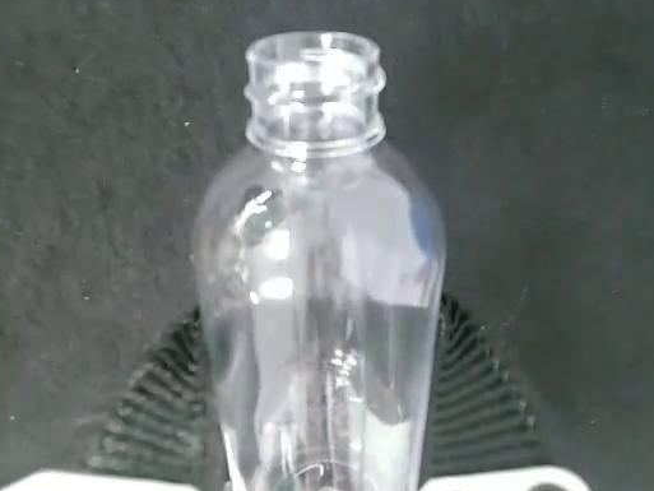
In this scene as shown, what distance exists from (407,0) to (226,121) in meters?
0.07

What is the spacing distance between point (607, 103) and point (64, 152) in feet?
0.63

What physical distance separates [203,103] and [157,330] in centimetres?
8.4

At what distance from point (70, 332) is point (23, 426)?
4.1 centimetres

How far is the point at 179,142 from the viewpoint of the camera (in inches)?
7.92

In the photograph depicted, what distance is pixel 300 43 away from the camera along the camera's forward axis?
193 mm

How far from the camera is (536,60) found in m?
0.20

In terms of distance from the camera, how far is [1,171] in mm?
200

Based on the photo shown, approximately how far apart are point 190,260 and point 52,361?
63mm

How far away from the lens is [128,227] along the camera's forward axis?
0.21 meters

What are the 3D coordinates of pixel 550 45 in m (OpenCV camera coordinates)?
(0.078, -0.070, 0.199)

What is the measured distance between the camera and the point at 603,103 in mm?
203

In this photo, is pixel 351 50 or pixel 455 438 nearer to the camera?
pixel 455 438

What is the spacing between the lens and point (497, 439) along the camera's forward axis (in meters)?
0.09

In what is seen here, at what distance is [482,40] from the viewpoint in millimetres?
198

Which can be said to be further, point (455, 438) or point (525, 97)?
point (525, 97)

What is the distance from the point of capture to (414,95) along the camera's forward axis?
0.20m

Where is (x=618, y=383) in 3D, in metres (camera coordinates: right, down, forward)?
(0.115, 0.054, 0.227)

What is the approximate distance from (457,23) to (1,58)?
0.15m

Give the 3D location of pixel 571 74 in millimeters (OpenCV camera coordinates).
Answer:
(87, -61, 201)
